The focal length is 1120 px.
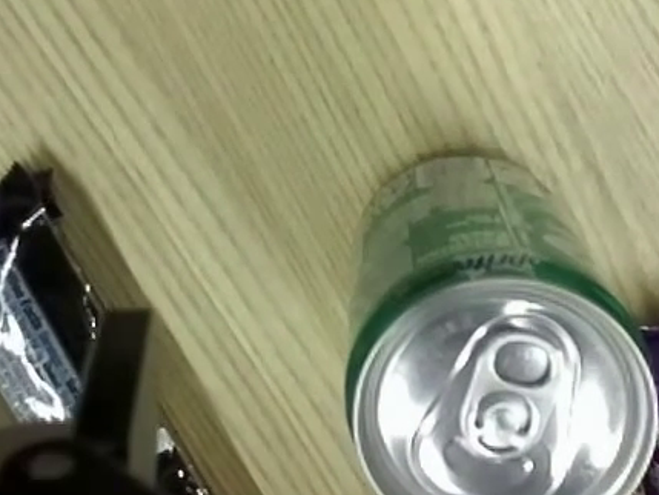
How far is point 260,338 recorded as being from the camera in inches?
12.38

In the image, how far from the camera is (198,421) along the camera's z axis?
1.060ft

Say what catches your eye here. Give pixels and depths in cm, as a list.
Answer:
- Sprite can (498, 357): 20.3 cm

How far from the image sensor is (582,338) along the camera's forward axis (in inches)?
7.97

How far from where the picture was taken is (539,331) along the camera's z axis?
20.2 centimetres

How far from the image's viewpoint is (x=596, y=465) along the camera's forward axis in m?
0.208

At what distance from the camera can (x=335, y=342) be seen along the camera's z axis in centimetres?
31.4

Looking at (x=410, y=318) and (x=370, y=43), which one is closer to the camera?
(x=410, y=318)

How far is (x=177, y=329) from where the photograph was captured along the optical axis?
314mm

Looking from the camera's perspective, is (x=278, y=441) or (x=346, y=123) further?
(x=278, y=441)

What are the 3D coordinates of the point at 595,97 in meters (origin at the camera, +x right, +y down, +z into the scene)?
(0.067, -0.038, 0.291)

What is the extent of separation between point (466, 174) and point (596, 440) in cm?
8.2

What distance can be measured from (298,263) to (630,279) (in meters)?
0.088

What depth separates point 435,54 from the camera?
28.9 centimetres

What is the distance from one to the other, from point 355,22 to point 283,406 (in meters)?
0.110

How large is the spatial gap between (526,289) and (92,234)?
0.480 feet

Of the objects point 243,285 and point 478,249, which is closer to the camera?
point 478,249

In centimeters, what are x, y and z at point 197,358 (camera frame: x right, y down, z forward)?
(-3.8, 3.2, 31.7)
